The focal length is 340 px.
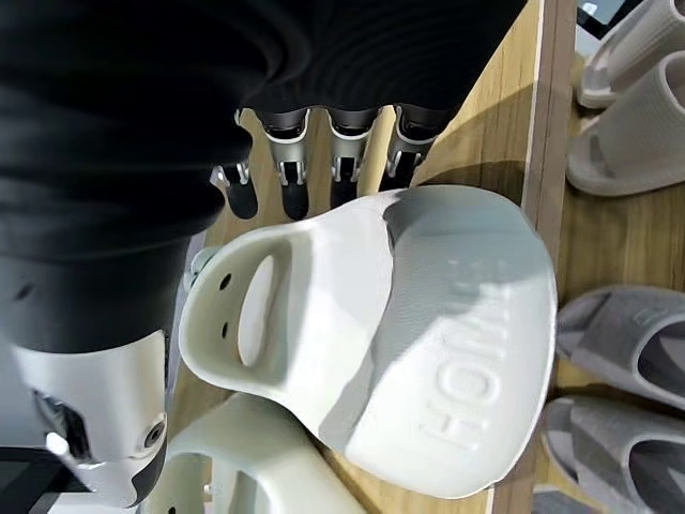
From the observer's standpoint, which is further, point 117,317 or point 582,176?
point 582,176

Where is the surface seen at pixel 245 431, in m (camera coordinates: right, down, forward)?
(-0.038, 0.073, 0.158)

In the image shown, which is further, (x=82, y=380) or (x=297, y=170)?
(x=297, y=170)

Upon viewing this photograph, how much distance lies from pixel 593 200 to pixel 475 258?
322mm

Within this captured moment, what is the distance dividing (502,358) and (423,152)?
0.254ft

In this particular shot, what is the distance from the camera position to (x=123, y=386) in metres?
0.067

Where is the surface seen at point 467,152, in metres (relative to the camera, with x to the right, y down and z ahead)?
(0.069, -0.059, 0.166)

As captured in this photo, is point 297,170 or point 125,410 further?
point 297,170

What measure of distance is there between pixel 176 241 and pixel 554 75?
181 mm

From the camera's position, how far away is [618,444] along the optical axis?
22.6 cm

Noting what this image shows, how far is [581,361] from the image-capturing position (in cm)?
28.5

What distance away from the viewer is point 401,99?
80 millimetres

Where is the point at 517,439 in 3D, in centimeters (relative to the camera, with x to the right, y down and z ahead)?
(4.8, 4.2, 8.5)

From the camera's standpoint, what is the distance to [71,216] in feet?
0.161

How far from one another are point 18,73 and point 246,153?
0.108ft

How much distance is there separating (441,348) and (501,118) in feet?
0.413

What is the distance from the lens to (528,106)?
0.496 feet

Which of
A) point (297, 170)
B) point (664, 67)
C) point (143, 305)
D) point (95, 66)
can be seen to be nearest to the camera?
point (95, 66)

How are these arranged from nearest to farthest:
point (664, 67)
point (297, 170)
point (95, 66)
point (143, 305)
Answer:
1. point (95, 66)
2. point (143, 305)
3. point (297, 170)
4. point (664, 67)

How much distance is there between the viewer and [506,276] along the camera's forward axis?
0.091 m

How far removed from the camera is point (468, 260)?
0.308 ft

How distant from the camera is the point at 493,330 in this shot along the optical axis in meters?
0.088

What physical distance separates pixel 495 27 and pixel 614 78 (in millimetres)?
389
